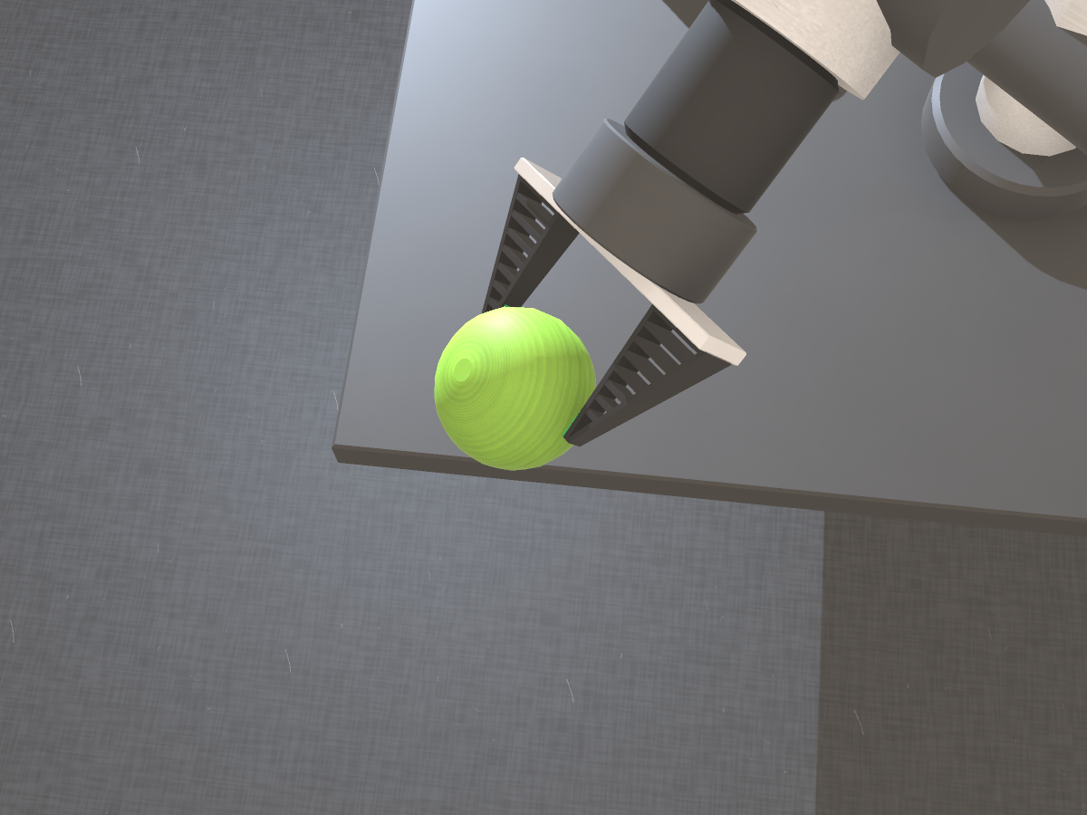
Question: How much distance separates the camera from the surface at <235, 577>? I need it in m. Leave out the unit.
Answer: 1.75

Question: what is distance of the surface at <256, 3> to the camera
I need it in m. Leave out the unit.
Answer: 2.10

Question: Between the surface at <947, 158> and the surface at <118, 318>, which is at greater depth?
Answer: surface at <118, 318>

